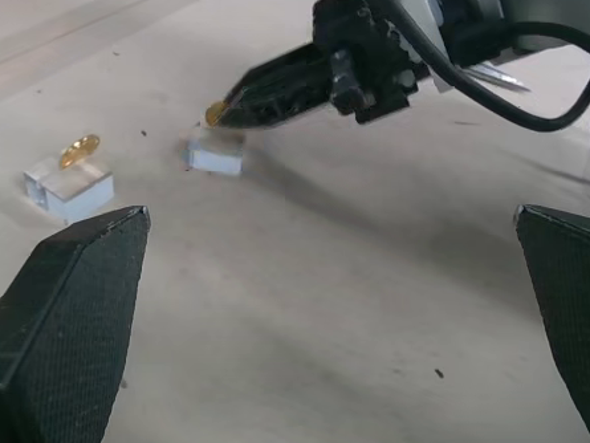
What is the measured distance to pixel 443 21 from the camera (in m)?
0.23

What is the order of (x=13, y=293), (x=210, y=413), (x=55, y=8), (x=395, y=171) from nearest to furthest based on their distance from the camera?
(x=13, y=293)
(x=210, y=413)
(x=395, y=171)
(x=55, y=8)

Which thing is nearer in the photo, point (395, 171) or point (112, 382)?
point (112, 382)

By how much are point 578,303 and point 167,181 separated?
0.742 feet

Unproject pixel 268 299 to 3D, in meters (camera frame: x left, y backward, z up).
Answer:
(0.012, -0.236, -0.035)

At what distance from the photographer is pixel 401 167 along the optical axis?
315 millimetres

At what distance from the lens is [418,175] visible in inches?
12.32

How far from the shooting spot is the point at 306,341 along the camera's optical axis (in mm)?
225

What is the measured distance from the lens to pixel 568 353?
0.276 feet

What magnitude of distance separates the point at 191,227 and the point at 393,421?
0.13 meters

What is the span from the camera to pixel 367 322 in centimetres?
23.7

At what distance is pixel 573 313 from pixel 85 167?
23.4 cm

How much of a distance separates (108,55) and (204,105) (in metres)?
0.09

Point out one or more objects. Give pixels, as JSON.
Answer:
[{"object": "small clear block", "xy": [214, 154]}]

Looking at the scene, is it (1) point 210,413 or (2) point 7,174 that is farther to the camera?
(2) point 7,174

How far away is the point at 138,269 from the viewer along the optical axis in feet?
0.32

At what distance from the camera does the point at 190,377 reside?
8.03 inches

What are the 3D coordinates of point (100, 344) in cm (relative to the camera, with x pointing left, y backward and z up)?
(2.8, -7.6, -1.8)
